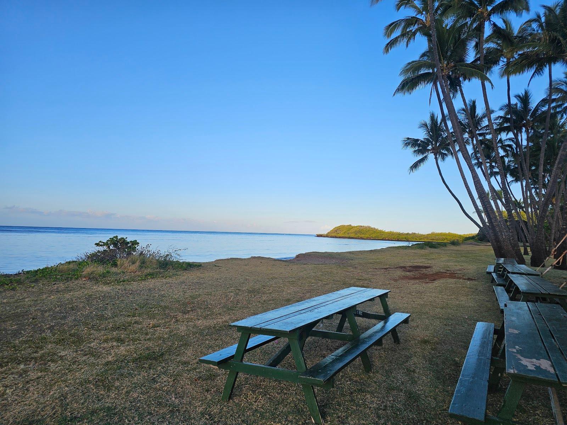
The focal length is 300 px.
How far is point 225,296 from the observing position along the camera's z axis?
605 centimetres

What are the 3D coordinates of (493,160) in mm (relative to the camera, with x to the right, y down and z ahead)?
(16609, -4107, 23672)

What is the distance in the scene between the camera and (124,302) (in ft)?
17.6

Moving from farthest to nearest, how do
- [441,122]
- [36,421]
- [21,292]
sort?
[441,122], [21,292], [36,421]

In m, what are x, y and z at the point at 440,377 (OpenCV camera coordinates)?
(1.46, 1.53, 2.78)

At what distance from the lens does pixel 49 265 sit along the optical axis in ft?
33.4

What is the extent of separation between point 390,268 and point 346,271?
2088 mm

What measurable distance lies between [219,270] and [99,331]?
594 centimetres

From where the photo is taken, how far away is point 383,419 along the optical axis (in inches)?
84.7

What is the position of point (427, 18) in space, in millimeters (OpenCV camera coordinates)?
(6029, -8155, 12555)

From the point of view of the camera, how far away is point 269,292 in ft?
21.4

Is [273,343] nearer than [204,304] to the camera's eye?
Yes

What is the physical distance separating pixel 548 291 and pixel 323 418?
3.38m

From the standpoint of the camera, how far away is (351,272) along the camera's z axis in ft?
33.1

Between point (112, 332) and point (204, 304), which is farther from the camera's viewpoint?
point (204, 304)

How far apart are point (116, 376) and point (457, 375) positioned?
3173 millimetres

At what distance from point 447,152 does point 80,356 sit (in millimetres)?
24402

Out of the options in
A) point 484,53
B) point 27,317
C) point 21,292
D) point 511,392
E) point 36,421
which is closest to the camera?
point 511,392

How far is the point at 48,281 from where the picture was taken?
274 inches

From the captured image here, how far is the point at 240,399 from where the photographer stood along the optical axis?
7.91 feet

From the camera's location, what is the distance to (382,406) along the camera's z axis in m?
2.32

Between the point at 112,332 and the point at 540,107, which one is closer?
the point at 112,332

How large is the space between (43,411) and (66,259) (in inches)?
499
